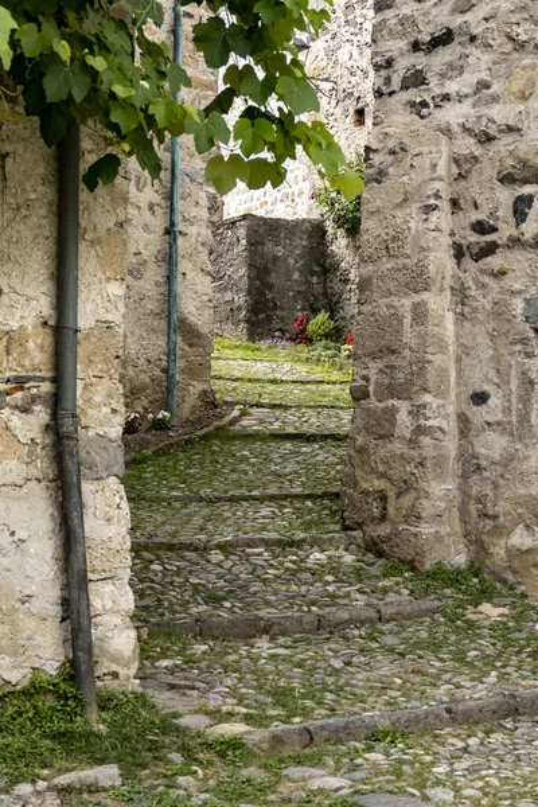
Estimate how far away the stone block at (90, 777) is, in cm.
303.1
